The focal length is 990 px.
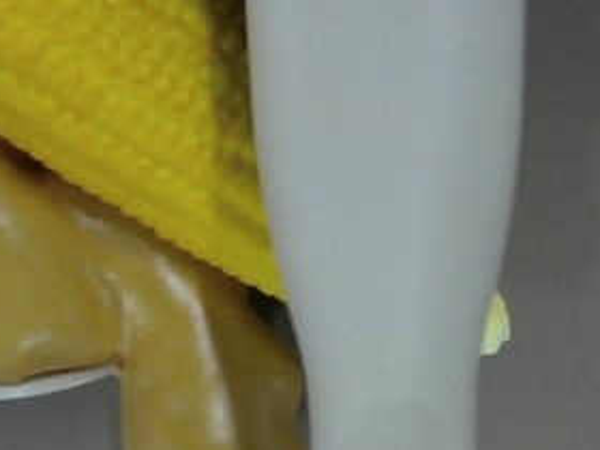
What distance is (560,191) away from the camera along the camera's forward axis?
21.3cm

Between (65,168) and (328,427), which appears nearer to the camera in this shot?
(328,427)

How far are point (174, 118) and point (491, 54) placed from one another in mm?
67

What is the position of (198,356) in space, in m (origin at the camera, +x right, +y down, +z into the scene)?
(-0.020, 0.026, 0.193)

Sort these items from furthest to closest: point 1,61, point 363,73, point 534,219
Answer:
1. point 534,219
2. point 1,61
3. point 363,73

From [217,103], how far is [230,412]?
6.2cm

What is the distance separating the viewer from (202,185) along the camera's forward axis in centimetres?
17.5

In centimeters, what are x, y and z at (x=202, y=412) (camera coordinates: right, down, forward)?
(-1.9, 3.7, 19.4)

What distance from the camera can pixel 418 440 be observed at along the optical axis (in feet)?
0.409

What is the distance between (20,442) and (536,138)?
141 mm

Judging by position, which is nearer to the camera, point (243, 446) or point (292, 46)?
point (292, 46)

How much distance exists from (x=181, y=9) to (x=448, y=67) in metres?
0.067

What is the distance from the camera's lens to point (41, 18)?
16.7 cm

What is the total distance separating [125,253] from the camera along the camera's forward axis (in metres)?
0.191

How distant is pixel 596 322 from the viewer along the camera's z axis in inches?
8.60

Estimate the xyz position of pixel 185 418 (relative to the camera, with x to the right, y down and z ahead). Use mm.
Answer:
(-23, 38, 195)

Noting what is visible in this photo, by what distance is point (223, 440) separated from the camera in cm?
19.5

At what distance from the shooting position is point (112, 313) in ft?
0.633

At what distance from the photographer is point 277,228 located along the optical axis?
13.1cm

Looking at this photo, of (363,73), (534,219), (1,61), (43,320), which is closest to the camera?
(363,73)

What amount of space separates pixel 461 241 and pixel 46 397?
0.469ft

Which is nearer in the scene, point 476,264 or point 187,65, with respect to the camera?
point 476,264
